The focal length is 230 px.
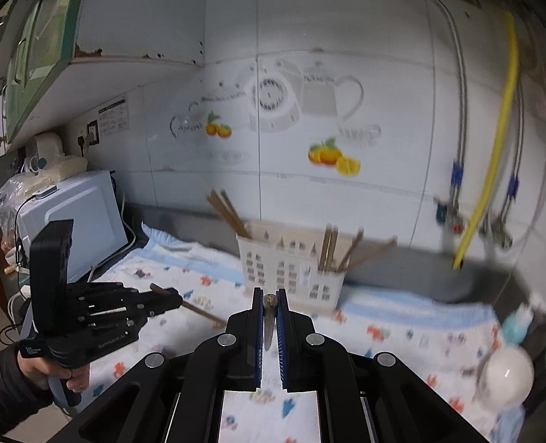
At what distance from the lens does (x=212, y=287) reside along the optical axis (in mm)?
480

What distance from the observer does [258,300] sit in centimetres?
10.8

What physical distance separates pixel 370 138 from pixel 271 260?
279mm

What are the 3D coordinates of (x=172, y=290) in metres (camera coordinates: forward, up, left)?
(0.226, -0.073, 0.109)

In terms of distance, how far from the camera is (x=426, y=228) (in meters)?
0.392

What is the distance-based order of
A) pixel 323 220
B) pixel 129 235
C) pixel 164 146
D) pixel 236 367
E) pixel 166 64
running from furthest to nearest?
1. pixel 129 235
2. pixel 164 146
3. pixel 323 220
4. pixel 166 64
5. pixel 236 367

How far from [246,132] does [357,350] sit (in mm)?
458

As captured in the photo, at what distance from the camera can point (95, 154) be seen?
639mm

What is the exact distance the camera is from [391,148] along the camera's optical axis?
36.4cm

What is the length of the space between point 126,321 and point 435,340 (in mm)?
489

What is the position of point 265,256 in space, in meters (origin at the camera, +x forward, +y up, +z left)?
(0.388, -0.059, 0.013)

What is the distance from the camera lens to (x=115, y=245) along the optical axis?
23.00 inches

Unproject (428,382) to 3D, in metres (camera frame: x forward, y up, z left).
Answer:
(0.245, -0.255, -0.259)

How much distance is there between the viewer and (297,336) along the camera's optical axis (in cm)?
8.3

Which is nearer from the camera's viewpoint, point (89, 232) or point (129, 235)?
point (89, 232)

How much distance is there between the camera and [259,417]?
0.233 metres

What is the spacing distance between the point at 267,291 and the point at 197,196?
0.963 ft

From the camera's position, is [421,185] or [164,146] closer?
[421,185]

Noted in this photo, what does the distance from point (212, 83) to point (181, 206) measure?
1.072 feet

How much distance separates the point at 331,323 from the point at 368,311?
0.282 ft

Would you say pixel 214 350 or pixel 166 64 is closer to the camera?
pixel 214 350

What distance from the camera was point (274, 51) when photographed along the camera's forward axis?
35.3cm

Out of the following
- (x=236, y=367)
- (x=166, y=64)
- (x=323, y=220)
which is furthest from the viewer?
(x=323, y=220)
